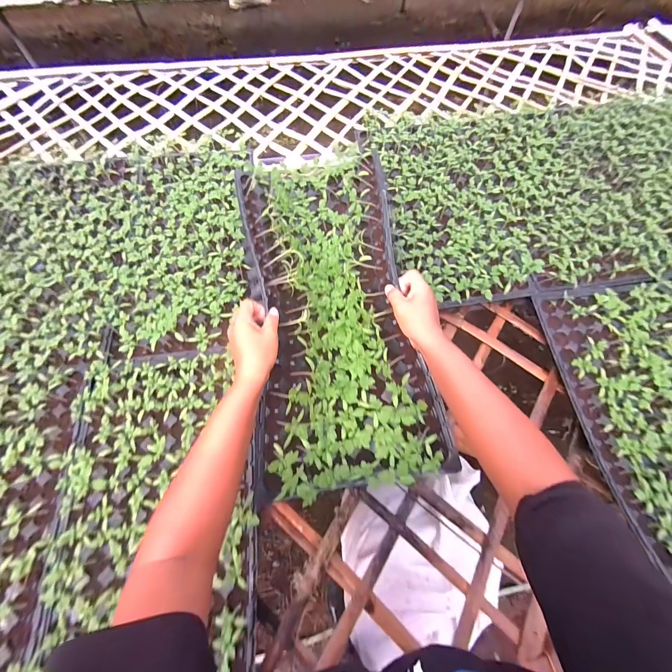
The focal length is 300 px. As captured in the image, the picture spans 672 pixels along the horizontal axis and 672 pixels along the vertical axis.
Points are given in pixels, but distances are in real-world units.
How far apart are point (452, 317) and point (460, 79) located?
1008mm

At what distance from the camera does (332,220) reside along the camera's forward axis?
522mm

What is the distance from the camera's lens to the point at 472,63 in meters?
1.125

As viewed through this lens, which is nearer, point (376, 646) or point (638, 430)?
point (638, 430)

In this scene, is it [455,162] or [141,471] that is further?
[455,162]

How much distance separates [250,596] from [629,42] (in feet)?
6.888

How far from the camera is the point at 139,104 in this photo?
39.78 inches

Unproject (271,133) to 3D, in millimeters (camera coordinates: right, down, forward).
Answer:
(-206, -648, 962)

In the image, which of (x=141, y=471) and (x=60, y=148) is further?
(x=60, y=148)

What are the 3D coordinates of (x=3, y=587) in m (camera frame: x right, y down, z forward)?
(-0.440, 0.333, 0.398)

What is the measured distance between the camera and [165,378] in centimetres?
52.1

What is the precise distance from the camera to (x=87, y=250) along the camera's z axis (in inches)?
24.76

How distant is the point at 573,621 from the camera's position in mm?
226

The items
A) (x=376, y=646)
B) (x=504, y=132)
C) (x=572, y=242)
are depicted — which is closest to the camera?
(x=572, y=242)

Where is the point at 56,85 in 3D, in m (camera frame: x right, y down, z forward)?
(-0.979, -0.878, 1.055)

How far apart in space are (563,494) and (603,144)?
37.48 inches

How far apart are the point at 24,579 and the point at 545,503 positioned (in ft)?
2.169

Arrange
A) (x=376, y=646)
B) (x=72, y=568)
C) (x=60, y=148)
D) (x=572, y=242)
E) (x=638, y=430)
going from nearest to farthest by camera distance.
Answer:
1. (x=72, y=568)
2. (x=638, y=430)
3. (x=572, y=242)
4. (x=376, y=646)
5. (x=60, y=148)

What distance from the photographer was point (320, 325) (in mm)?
473

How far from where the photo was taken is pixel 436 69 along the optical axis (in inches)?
43.80

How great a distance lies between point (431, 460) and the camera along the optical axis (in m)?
0.385

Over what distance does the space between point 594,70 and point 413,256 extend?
4.025 ft

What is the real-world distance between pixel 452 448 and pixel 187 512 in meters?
0.326
